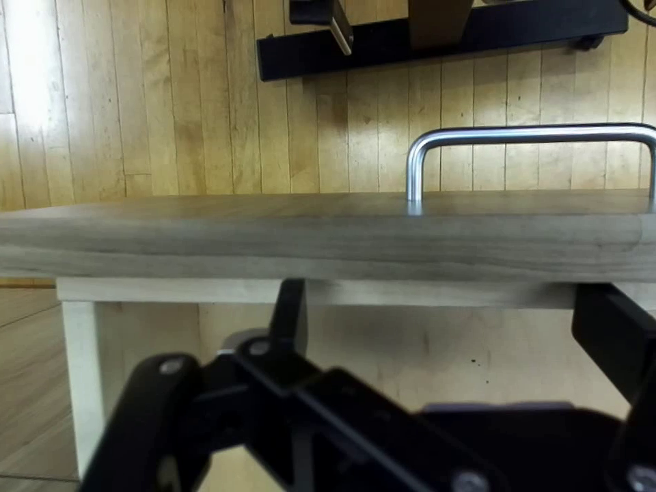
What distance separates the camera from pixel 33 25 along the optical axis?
104.7cm

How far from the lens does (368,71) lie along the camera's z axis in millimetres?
934

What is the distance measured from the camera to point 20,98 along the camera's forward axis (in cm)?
106.2

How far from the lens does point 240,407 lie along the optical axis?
0.117m

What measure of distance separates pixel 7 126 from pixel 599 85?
116.5 cm

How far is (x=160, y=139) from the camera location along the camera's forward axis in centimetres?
101.1

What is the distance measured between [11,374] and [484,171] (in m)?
0.771

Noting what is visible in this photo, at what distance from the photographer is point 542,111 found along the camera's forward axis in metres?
0.883

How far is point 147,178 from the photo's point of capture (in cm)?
102.0

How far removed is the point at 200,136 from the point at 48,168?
0.340 metres

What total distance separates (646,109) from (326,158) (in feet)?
1.862

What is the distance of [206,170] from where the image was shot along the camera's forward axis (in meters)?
0.996

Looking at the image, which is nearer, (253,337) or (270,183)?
(253,337)

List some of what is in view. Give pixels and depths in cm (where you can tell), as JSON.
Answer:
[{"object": "silver bar handle", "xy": [540, 134]}, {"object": "light wooden floor", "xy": [164, 137], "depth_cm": 100.9}]

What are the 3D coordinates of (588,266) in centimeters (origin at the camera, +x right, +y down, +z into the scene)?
(7.2, 0.6, 13.7)

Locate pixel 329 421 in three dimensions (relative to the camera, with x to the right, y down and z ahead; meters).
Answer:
(0.000, 0.030, 0.087)

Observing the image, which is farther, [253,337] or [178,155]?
[178,155]

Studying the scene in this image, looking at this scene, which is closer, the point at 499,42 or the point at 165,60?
the point at 499,42
